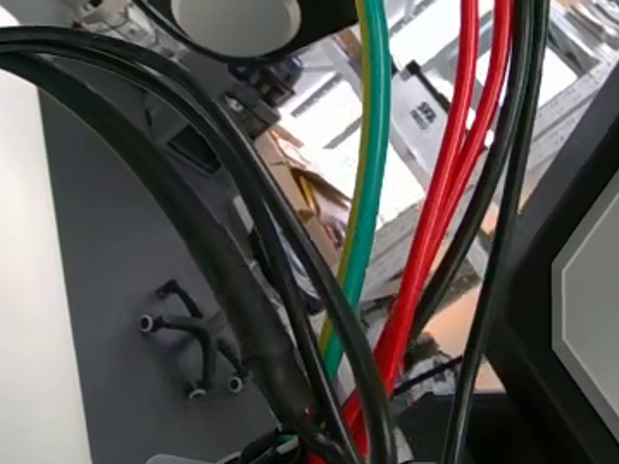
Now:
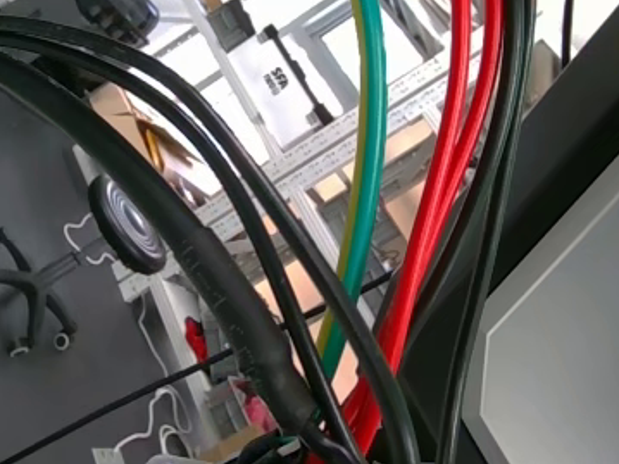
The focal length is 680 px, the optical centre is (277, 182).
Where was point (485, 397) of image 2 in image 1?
[565, 326]
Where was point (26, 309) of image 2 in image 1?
[201, 353]
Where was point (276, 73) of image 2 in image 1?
[422, 108]
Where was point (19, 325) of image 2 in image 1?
[195, 368]
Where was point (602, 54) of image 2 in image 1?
out of view
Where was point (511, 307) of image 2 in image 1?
[579, 247]
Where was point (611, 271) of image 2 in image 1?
out of view
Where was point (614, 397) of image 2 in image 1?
out of view
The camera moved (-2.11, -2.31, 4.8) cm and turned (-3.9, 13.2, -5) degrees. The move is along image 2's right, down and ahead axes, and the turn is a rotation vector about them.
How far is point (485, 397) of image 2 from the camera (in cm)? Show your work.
Match in image 1: (565, 326)
Lens distortion: small
With the camera's turn undone = (565, 326) rotated by (3.9, -13.2, 5) degrees = (381, 287)
Disparity in y = 287 - 397 = -110 px
Pixels from centre = 287 - 182 = 105 px
Depth = (focal length * move down - pixels from centre * move ahead) / disparity = (680 * (-2.31) - 105 * 4.8) / (-110) = (-1570.8 - 504) / (-110) = -2074.8 / (-110) = 18.9 cm
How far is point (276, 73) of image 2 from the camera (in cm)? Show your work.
Match in image 1: (422, 108)
Lens distortion: small
With the camera's turn undone = (422, 108) rotated by (3.9, -13.2, 5) degrees = (272, 69)
Disparity in x = 272 - 276 = -4 px, too small to triangulate
Estimated depth ≈ 390.3 cm
